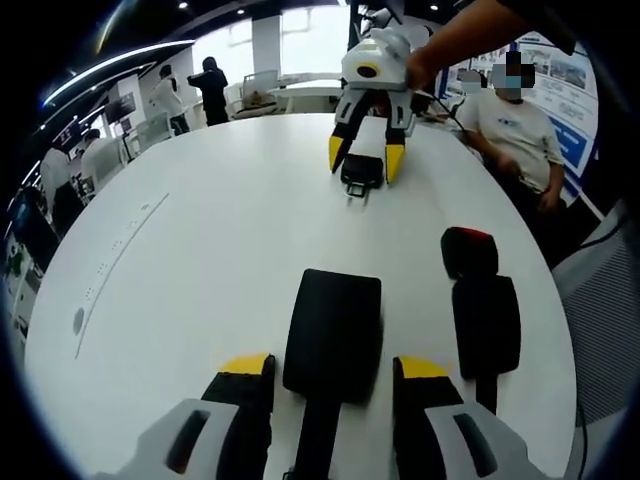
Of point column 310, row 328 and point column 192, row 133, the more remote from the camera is point column 192, row 133.
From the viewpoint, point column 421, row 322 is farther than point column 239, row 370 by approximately 0.05 m.
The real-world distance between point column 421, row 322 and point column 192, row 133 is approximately 0.84 m.
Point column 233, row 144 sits 0.38 m from the camera.
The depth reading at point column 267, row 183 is 0.26 m.
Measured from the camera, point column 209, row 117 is 2.26 m away.
